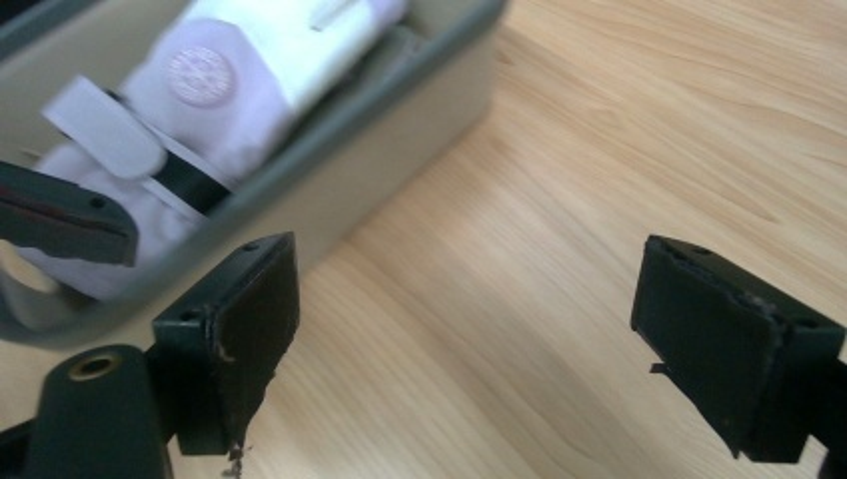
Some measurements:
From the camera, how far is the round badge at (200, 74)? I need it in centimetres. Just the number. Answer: 21.2
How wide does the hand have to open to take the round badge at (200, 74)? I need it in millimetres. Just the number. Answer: 32
